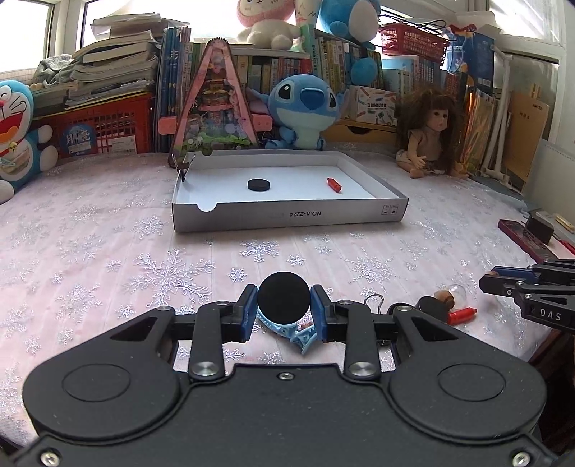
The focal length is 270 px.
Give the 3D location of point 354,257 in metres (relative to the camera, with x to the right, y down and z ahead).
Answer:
(0.072, 0.033, 0.277)

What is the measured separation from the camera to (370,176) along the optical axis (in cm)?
43.4

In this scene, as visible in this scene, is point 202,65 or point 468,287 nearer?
point 468,287

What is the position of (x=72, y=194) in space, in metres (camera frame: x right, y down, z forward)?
(-0.354, -0.053, 0.337)

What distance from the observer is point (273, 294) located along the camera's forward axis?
15.4 cm

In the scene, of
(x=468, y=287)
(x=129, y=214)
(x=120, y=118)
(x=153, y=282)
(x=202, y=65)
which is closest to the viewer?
(x=153, y=282)

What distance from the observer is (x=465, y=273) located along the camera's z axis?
267 millimetres

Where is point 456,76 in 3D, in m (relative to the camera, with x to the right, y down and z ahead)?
(0.550, -0.484, 0.634)

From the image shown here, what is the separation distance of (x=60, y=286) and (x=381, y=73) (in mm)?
832

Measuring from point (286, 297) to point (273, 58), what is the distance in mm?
593

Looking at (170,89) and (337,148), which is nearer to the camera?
(170,89)

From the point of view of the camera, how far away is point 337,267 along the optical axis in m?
0.261

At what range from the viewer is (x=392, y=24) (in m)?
0.576

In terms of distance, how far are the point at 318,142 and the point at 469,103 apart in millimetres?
572

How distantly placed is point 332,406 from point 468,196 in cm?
61.6

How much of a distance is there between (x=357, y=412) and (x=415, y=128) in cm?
69.1

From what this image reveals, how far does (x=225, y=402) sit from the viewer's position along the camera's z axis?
1.91 inches

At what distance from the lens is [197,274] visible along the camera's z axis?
0.761 feet

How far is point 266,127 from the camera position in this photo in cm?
52.2

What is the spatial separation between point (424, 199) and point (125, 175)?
0.545 meters

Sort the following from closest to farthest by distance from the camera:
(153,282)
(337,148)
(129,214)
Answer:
(153,282) → (129,214) → (337,148)

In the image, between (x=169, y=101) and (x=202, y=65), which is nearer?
(x=202, y=65)

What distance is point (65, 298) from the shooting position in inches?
6.77
